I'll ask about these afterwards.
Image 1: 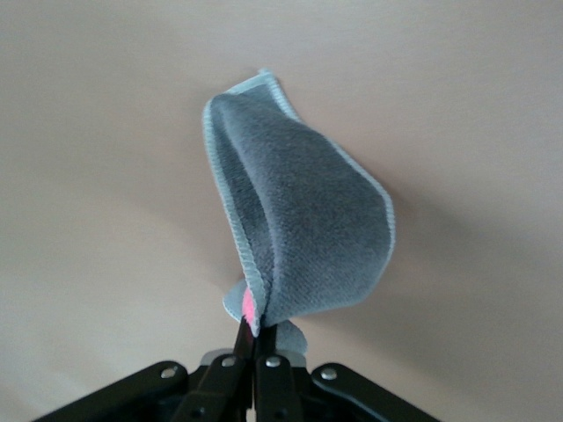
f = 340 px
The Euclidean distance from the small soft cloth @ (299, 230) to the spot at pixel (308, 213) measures 0.014 m.
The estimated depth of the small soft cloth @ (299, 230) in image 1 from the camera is 0.174 m.
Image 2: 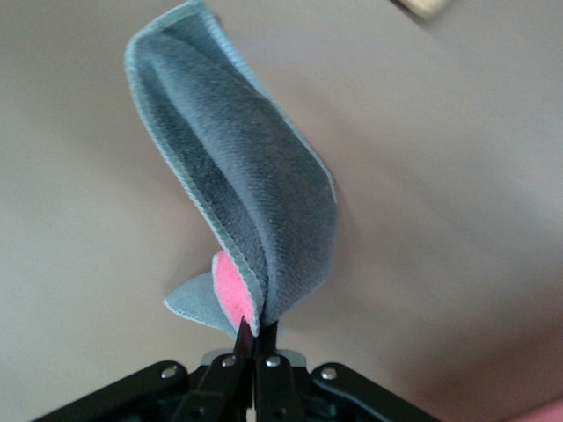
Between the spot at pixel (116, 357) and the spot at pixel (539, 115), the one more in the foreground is the spot at pixel (539, 115).
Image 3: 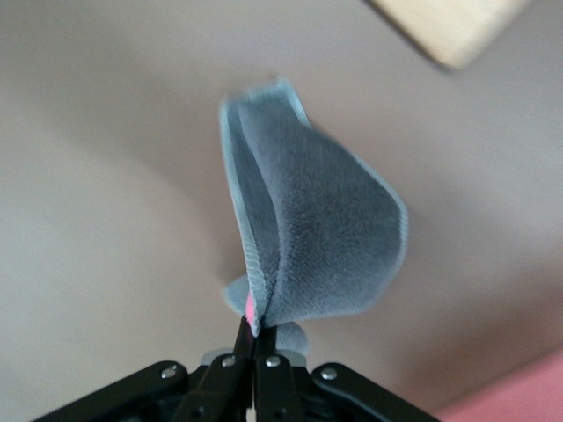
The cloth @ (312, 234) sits 0.203 m from the camera.
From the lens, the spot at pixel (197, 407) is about 0.088 m away.
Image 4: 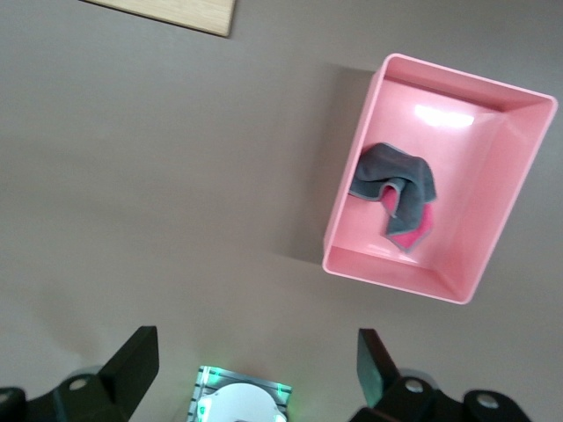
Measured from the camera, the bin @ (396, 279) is 0.547 m away.
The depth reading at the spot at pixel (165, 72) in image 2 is 0.167 m.
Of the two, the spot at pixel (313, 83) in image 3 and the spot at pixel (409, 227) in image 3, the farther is the spot at pixel (409, 227) in image 3.
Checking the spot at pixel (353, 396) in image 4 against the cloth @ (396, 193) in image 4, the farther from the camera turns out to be the spot at pixel (353, 396) in image 4.
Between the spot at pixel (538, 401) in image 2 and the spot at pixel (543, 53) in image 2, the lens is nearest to the spot at pixel (543, 53) in image 2.
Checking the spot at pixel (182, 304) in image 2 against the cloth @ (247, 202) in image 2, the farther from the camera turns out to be the spot at pixel (182, 304) in image 2.
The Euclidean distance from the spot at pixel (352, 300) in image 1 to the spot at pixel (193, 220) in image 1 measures 0.151 m.
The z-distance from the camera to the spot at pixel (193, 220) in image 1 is 0.276 m.
